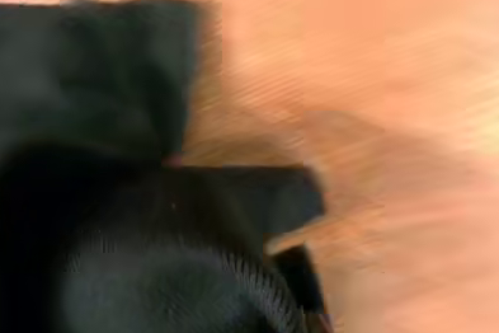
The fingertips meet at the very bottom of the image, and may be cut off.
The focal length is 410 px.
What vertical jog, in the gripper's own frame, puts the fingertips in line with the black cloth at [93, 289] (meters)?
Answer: down by 0.02m
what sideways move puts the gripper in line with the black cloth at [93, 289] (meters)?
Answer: left by 0.07m
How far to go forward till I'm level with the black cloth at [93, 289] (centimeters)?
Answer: 4cm
